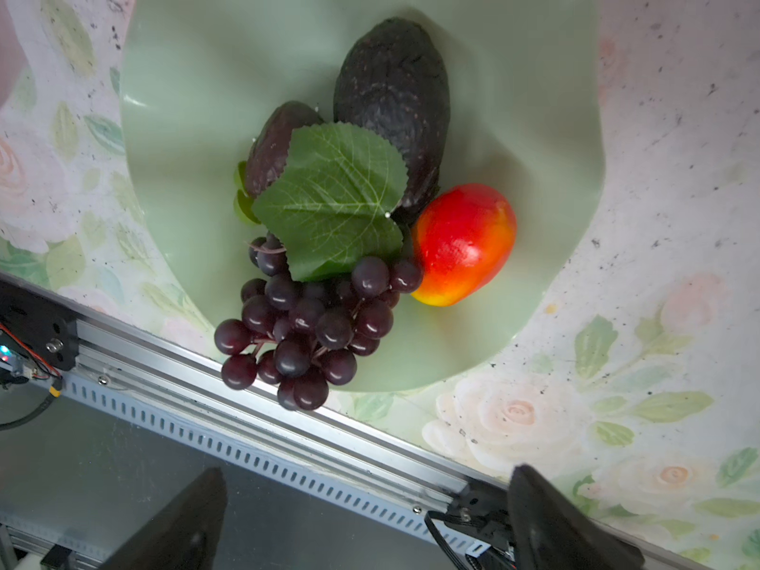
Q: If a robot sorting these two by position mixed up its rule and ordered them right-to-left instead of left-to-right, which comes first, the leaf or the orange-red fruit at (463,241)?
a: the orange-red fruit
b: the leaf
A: a
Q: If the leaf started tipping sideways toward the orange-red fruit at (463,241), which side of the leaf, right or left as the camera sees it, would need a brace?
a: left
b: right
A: b
